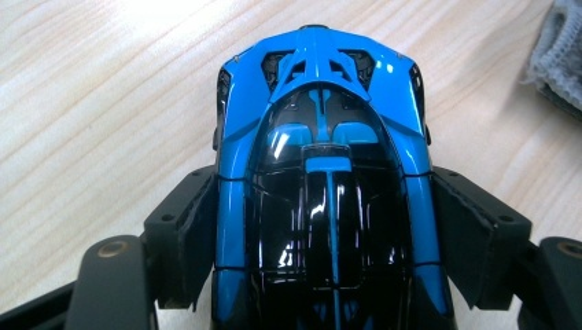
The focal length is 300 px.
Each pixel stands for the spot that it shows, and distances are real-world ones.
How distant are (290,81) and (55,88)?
0.341 feet

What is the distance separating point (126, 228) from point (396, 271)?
91 millimetres

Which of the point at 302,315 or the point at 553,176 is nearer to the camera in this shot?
the point at 302,315

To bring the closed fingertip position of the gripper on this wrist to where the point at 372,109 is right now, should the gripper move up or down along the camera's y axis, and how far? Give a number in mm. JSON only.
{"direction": "up", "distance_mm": 23}

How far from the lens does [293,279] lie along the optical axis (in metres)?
0.07

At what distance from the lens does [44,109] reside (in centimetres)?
12.0

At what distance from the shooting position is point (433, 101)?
0.12m

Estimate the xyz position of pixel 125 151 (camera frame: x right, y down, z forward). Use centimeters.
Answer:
(-6.4, -0.5, 11.4)

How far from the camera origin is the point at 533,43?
13.2 centimetres

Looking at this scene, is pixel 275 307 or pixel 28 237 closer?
pixel 275 307

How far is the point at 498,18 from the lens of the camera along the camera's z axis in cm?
13.6

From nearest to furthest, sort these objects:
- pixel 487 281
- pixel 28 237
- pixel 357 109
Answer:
pixel 487 281 < pixel 357 109 < pixel 28 237

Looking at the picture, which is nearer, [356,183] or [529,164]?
[356,183]

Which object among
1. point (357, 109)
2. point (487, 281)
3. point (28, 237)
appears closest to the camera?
point (487, 281)

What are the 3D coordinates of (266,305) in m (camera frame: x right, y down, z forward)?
(-0.006, 0.032, 0.068)

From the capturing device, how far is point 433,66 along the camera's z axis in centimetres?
12.8

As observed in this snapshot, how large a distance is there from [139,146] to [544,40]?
169 mm

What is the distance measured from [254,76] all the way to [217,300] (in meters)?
0.06

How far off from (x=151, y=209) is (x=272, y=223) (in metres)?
0.06

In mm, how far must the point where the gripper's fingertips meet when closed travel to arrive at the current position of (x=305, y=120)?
37

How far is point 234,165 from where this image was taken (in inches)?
3.15

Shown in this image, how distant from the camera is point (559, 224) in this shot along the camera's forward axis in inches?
4.24

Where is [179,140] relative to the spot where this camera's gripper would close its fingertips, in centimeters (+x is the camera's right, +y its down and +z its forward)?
(-5.3, -1.7, 0.3)

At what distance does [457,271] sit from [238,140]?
0.06 meters

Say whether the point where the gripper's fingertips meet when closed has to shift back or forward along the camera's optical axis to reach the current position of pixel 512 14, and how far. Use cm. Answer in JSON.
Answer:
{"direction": "forward", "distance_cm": 2.3}

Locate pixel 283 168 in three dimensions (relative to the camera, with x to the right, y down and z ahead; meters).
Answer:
(-0.002, 0.001, 0.077)

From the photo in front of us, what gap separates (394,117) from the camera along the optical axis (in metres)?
0.08
